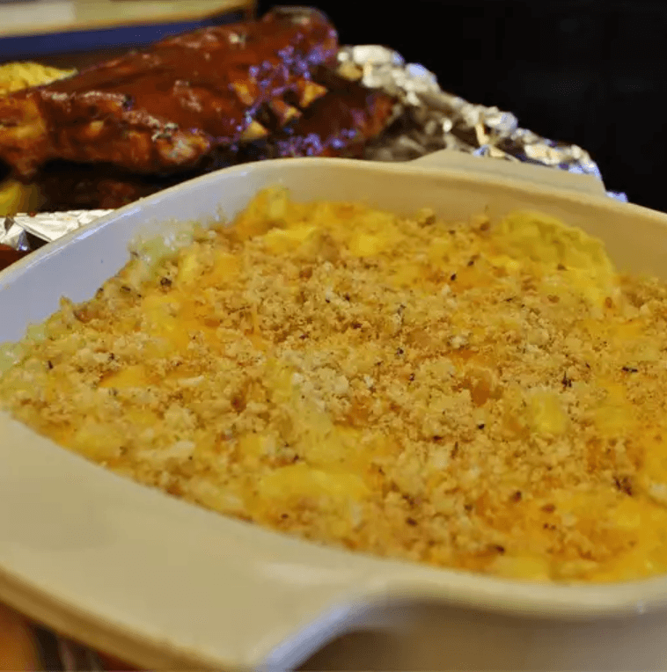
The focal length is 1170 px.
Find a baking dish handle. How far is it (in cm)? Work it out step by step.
Pixel: (509, 171)
Opposite edges: (411, 162), (603, 186)
Size in pixels = sqrt((603 - 411)^2 + (186 - 162)^2) = 193 px
True size: about 10.0 cm
Distance = focal length * true size / size in pixels = 1170 * 10.0 / 193 = 60.6 cm
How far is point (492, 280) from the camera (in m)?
0.573
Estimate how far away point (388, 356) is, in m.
0.526
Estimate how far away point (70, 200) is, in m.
0.694
